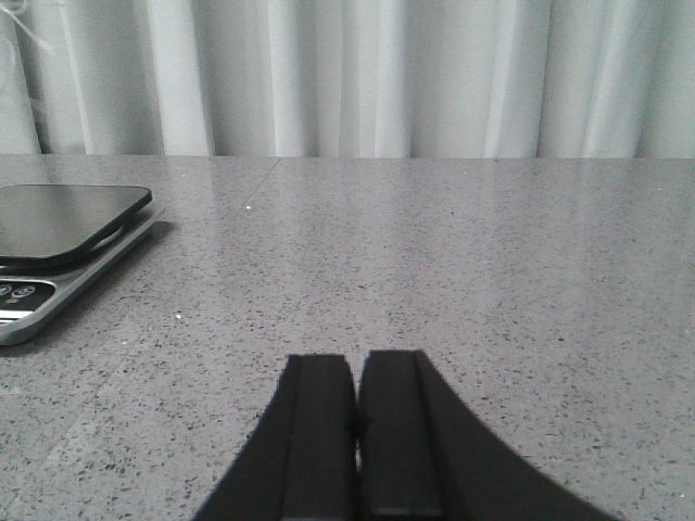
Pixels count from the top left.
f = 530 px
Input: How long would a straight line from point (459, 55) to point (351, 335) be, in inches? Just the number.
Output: 18.5
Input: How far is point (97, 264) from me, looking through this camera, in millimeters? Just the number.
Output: 354
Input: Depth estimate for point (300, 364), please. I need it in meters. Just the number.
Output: 0.102
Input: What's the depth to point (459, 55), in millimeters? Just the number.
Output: 661
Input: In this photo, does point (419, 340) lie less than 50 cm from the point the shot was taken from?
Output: yes
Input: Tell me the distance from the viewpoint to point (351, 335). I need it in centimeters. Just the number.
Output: 31.5
